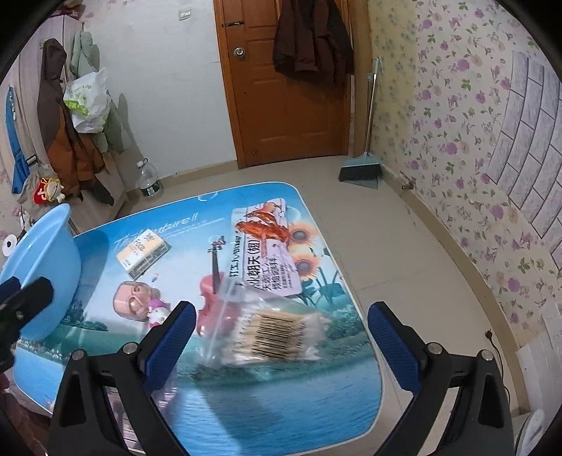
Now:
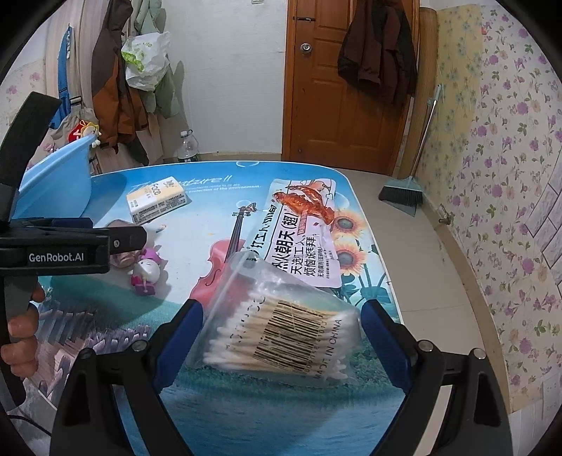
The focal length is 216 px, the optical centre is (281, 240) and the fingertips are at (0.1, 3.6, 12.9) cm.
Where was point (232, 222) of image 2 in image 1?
[209, 259]
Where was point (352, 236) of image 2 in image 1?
[306, 246]
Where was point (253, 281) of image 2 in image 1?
[239, 304]
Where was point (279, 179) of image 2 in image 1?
[237, 209]
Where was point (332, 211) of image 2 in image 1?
[285, 228]
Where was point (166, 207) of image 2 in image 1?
[153, 258]
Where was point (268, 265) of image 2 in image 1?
[246, 289]
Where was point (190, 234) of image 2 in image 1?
[179, 277]
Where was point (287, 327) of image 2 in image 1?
[269, 333]
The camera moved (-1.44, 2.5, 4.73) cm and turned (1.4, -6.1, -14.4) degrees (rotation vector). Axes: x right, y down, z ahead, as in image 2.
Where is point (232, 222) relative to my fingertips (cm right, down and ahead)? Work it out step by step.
Same point in image 1: (209, 259)
Lens distortion: small
With the camera's turn undone = (209, 259) rotated by (-1.4, 6.1, 14.4) degrees = (230, 248)
Shift in y = 248 - 222 = 26 px
Pixels from centre = 248 - 240 = 8 px
Depth = (focal length * move down - pixels from centre * move ahead) / shift = (216 * 2.5 - 8 * 4.73) / 26 = (540 - 37.84) / 26 = 502.16 / 26 = 19.3 cm
Right of the camera = (x - centre x) * depth / focal length = (232 - 281) * 19.3 / 216 = -4.4 cm
Down from the camera = (y - centre y) * depth / focal length = (222 - 240) * 19.3 / 216 = -1.6 cm
Offset = (right, down, depth) - fingertips = (-4.4, -1.6, 19.3) - (0.1, 3.6, 12.9) = (-4.5, -5.2, 6.4) cm
Would the fingertips close on that exact spot? no
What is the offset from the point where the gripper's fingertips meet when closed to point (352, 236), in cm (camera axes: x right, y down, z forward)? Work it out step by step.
Same point in image 1: (306, 246)
Lens distortion: too large to triangulate
Estimated depth ~ 18.7 cm
Right of the camera ~ 6.4 cm
Down from the camera ~ -0.3 cm
Offset = (right, down, depth) - fingertips = (6.4, -0.3, 18.7) - (0.1, 3.6, 12.9) = (6.3, -3.9, 5.8) cm
Would the fingertips close on that exact spot? no
